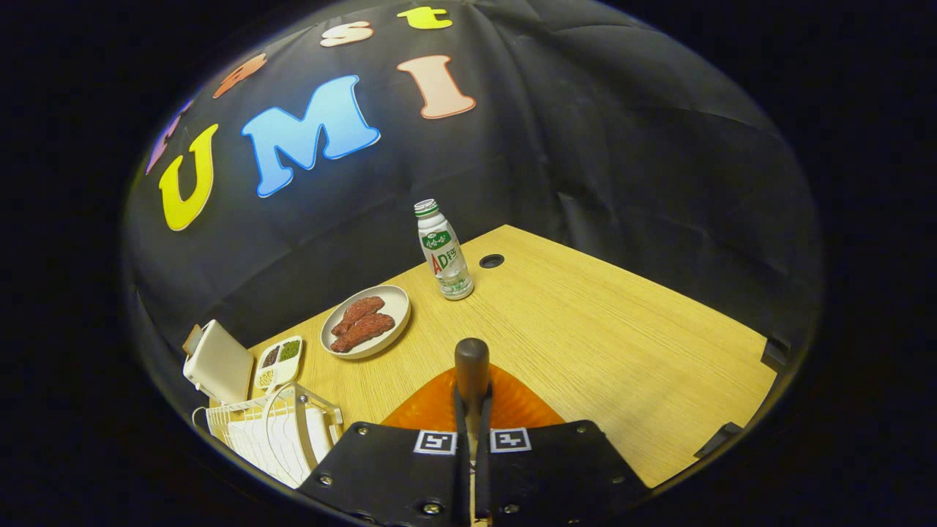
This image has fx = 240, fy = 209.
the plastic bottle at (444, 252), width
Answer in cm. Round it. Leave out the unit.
6
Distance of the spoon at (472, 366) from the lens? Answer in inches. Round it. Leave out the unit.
4
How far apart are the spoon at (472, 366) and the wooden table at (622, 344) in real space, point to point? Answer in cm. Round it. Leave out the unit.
22
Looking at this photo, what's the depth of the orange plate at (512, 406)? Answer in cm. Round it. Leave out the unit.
9
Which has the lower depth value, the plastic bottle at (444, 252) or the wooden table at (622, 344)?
wooden table
